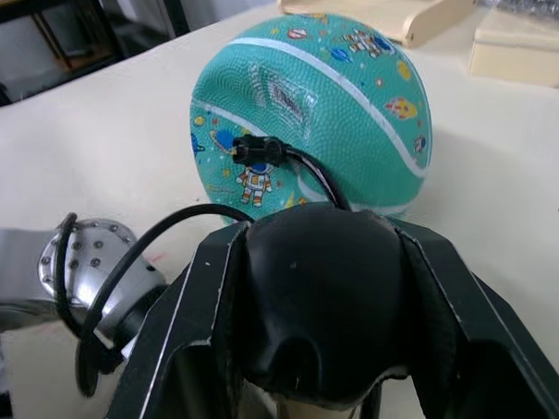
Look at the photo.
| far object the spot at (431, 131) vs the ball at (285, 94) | the spot at (431, 131) |
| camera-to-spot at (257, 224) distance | 84 millimetres |
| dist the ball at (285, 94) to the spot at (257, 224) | 149 millimetres |
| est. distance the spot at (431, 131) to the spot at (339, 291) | 219 millimetres |
